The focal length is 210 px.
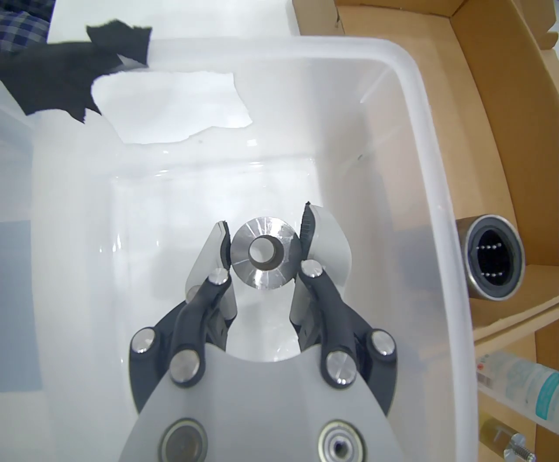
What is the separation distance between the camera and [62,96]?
8.6 centimetres

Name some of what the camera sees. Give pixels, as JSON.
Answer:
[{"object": "clear plastic bin", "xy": [419, 130]}, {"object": "silver metal ring", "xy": [266, 253]}, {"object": "black linear bearing", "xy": [495, 264]}]

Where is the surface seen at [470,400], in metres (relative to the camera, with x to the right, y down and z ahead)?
(0.082, 0.073, 0.074)

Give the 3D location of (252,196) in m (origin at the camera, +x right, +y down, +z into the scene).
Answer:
(-0.015, -0.021, 0.172)

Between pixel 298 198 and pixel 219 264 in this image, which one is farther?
pixel 298 198

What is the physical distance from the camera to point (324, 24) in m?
0.144

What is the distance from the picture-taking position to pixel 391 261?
0.361ft

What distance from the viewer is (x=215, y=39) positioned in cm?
7.9

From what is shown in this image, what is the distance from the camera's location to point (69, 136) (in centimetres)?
11.3

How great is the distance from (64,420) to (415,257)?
0.243 metres

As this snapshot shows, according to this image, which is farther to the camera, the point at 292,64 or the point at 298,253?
the point at 298,253

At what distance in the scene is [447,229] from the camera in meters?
0.081

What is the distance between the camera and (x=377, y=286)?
12.5cm

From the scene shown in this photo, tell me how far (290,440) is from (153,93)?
13.5cm

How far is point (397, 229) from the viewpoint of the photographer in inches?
4.06

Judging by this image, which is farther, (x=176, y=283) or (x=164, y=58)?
(x=176, y=283)

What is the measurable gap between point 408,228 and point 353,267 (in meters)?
0.061

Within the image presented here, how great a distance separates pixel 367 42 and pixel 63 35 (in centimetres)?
27.1
